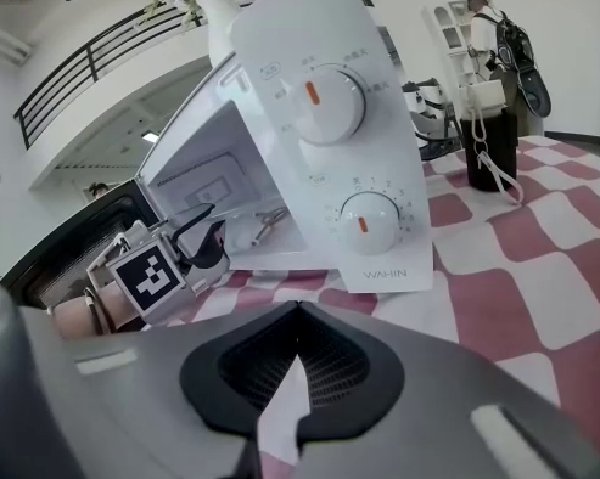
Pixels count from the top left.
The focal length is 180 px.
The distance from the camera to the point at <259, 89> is 9.0 centimeters.
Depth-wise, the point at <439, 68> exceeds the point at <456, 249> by 131.5 centimeters.
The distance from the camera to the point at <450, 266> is 15.6 centimeters.
